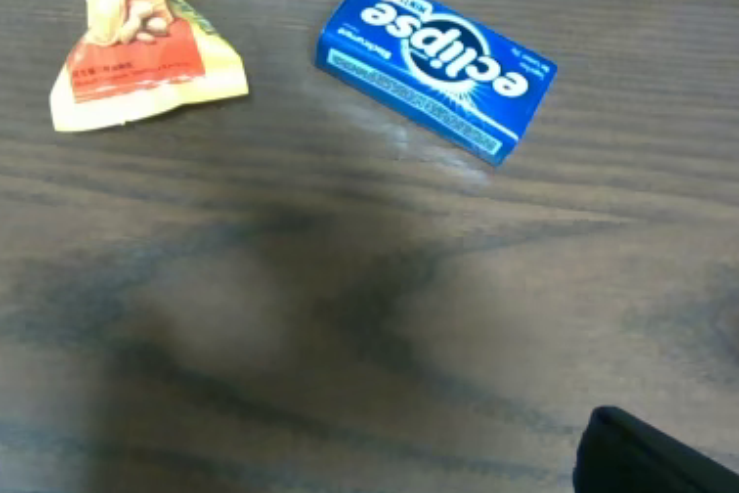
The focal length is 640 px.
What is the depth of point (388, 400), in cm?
19.4
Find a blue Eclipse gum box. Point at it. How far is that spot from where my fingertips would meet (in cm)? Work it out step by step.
Where the fingertips would meet: at (274, 439), depth ≈ 9.5 cm
Blue Eclipse gum box: at (413, 53), depth ≈ 21.6 cm
Forward = object depth - fingertip depth = 21.6 - 9.5 = 12.1 cm
Right of the fingertips ≈ 4.6 cm
Down from the fingertips ≈ -8.8 cm
Distance = √(forward² + right² + down²) = √(12.1² + 4.6² + (-8.8)²) = 15.7 cm
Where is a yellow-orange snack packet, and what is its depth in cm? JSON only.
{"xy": [151, 63], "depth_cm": 21.0}
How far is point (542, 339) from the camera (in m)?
0.203
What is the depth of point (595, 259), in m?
0.214
